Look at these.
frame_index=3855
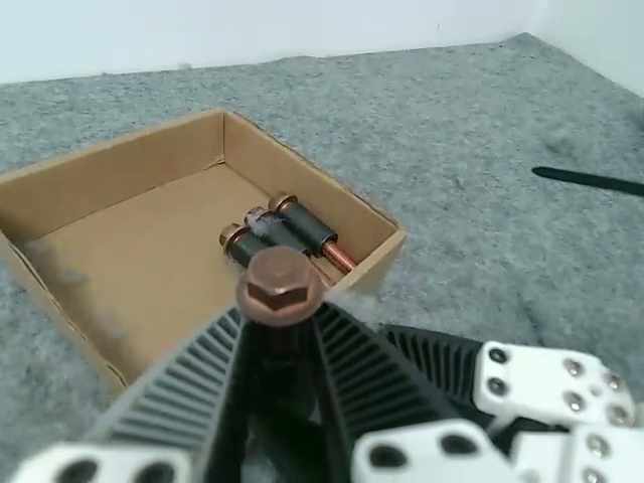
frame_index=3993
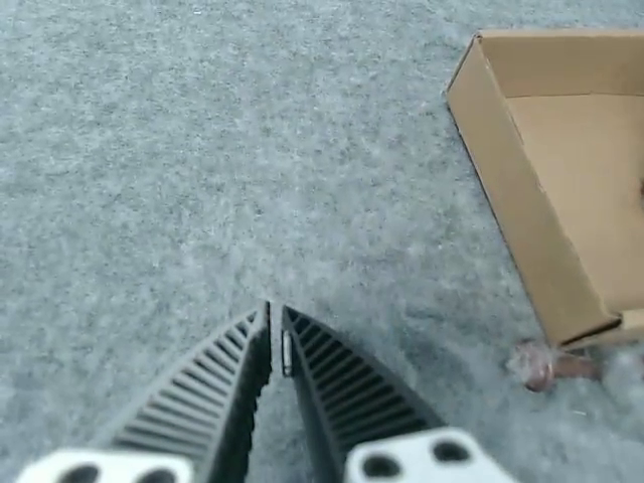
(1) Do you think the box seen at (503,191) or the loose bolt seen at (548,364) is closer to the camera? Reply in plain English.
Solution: Between the box seen at (503,191) and the loose bolt seen at (548,364), the lens is nearest to the loose bolt.
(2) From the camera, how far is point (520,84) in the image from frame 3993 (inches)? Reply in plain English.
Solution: Point (520,84) in the image from frame 3993 is at a depth of 9.2 inches.
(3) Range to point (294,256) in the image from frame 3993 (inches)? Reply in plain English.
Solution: Seen from the camera, point (294,256) in the image from frame 3993 lies at a depth of 7.4 inches.
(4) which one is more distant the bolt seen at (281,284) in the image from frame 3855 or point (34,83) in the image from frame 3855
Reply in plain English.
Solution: For the bolt seen at (281,284) in the image from frame 3855 versus point (34,83) in the image from frame 3855, the deeper object is point (34,83) in the image from frame 3855.
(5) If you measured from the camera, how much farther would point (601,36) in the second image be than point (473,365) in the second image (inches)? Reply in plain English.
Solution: Along the depth axis, point (601,36) in the second image lies beyond point (473,365) in the second image by 2.0 inches.
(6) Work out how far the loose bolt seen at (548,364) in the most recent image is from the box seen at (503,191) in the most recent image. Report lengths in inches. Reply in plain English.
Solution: The Euclidean distance from the loose bolt seen at (548,364) in the most recent image to the box seen at (503,191) in the most recent image measures 2.9 inches.
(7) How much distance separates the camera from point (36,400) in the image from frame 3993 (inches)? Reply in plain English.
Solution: Point (36,400) in the image from frame 3993 is at a depth of 6.2 inches.
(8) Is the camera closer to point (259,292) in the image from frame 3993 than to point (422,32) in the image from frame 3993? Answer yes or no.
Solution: Yes.
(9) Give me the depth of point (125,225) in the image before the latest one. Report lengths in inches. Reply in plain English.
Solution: Looking through the camera, point (125,225) in the image before the latest one is about 10.2 inches away.
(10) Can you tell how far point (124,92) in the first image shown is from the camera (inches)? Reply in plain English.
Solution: Point (124,92) in the first image shown lies at roughly 14.1 inches from the camera.
